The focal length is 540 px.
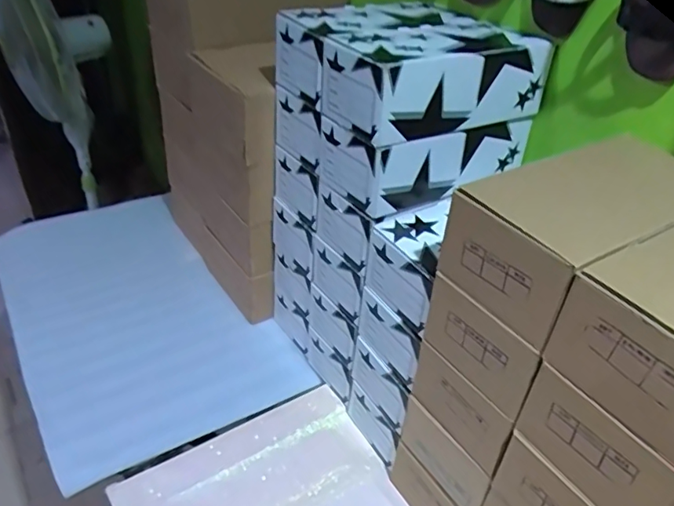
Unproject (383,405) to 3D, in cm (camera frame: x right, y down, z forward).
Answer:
(6.6, 21.8, 77.6)

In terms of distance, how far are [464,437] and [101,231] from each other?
990 mm

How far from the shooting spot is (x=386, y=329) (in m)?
0.702

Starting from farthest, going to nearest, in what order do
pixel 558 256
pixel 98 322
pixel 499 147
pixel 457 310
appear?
pixel 98 322 → pixel 499 147 → pixel 457 310 → pixel 558 256

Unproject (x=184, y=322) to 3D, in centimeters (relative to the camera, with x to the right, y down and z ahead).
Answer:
(-29.9, 13.7, 106.2)

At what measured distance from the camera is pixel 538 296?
0.467 metres

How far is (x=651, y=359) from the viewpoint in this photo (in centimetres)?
39.1

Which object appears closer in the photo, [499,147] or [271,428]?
[499,147]

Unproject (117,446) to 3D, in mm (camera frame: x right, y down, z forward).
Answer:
(-332, 293, 817)

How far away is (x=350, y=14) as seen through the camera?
2.389 feet

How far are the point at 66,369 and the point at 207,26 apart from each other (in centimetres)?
63.1

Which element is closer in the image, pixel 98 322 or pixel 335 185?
pixel 335 185

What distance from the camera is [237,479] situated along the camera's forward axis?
78.4cm

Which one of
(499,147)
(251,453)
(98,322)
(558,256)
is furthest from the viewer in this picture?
(98,322)

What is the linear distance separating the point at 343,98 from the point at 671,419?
45.1 cm

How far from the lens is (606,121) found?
0.660 metres

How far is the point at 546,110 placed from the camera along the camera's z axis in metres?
0.722

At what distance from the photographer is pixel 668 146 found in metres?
0.605

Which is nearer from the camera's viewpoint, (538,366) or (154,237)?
(538,366)

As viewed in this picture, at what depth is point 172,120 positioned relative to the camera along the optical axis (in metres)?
1.038

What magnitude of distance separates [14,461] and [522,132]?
167.7 centimetres

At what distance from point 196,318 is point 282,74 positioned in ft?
1.793

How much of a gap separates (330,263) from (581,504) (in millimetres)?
435
